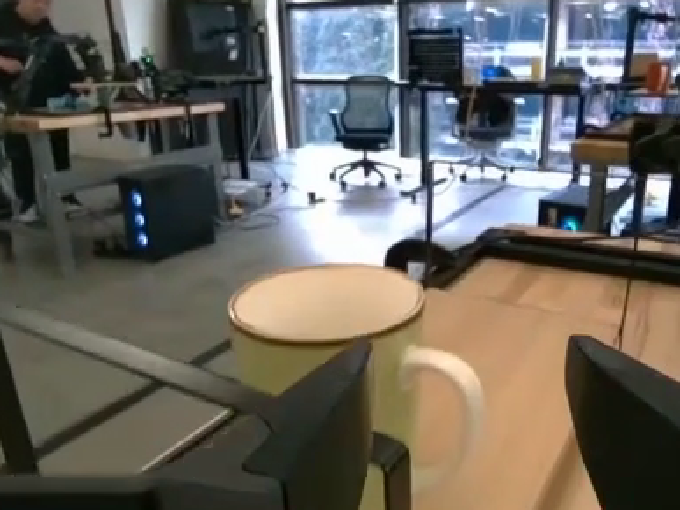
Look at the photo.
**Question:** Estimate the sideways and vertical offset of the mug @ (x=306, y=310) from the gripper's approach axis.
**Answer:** left by 6.4 centimetres, down by 6.1 centimetres

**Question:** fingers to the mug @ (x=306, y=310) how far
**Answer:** roughly 18.1 centimetres

